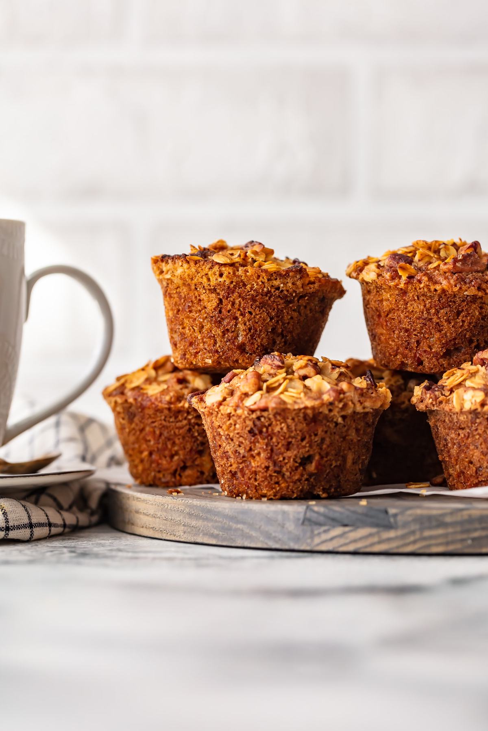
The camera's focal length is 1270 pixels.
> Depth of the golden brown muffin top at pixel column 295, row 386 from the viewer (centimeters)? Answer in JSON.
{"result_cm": 48.0}
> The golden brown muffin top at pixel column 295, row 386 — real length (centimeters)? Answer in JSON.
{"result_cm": 7.4}
